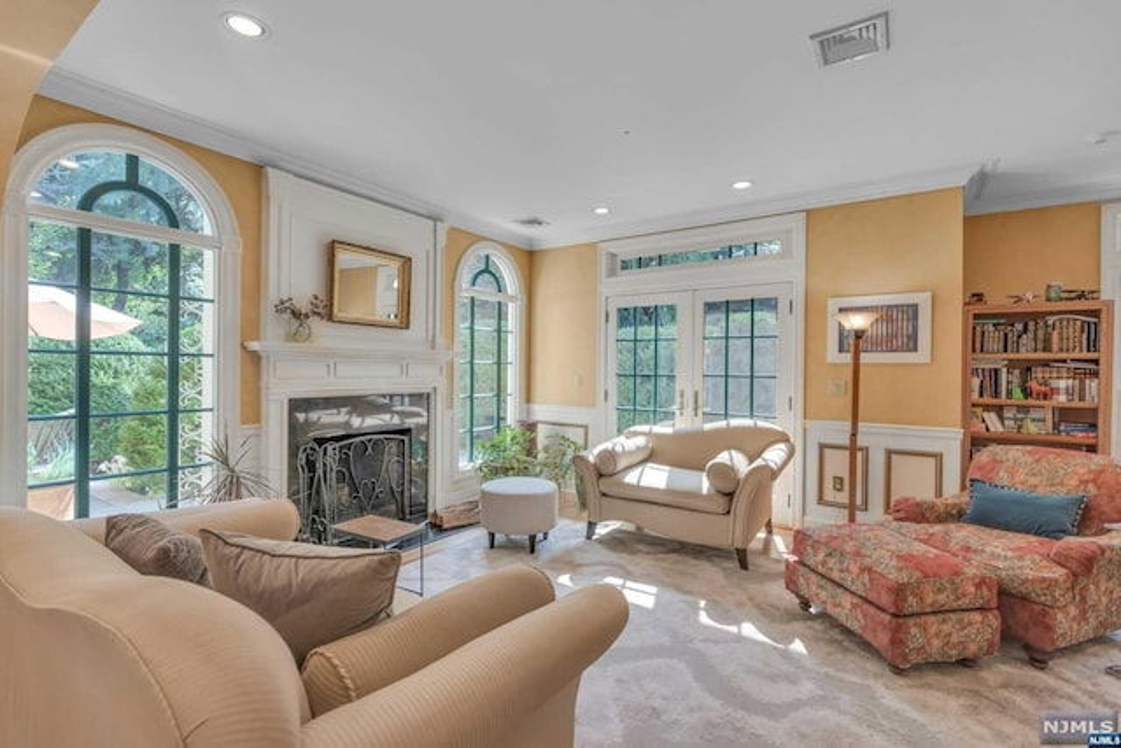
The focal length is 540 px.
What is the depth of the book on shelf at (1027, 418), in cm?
385.2
